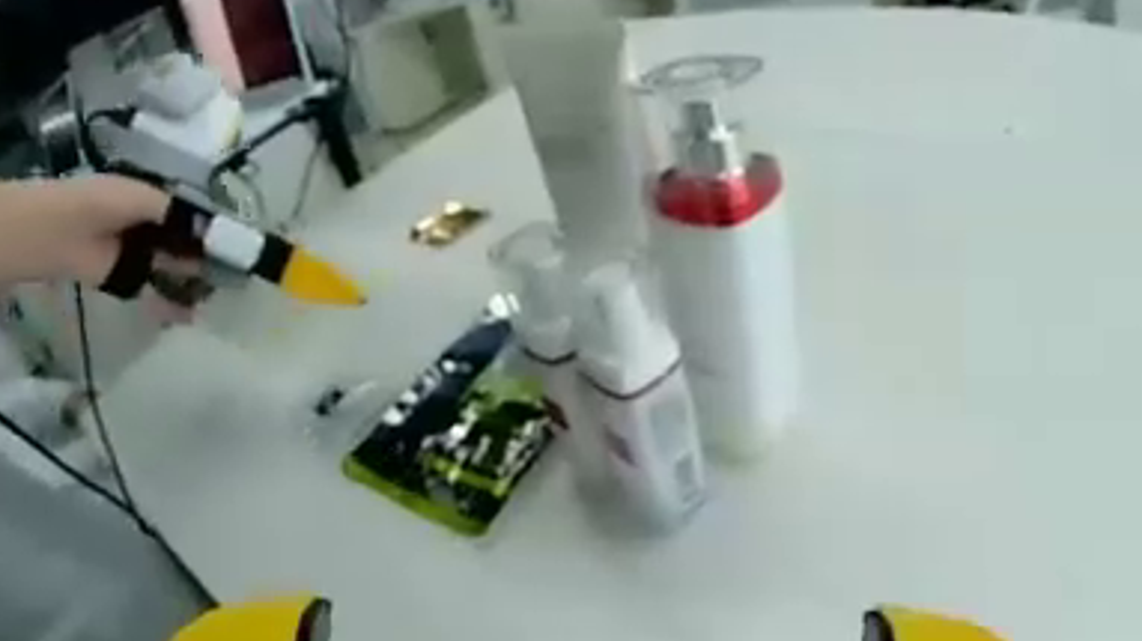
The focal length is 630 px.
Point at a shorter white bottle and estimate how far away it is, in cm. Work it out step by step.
Position in the image: (639, 409)
Endpoints: (586, 408), (687, 383)
Apparent size = √((687 - 586)² + (408 - 383)²) = 104 px
True size ≈ 3.6 cm
Distance from the camera = focal length × true size / apparent size = 630 × 3.6 / 104 = 21.8 cm
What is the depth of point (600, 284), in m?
0.192
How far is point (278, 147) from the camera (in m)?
1.032
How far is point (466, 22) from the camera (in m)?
3.237
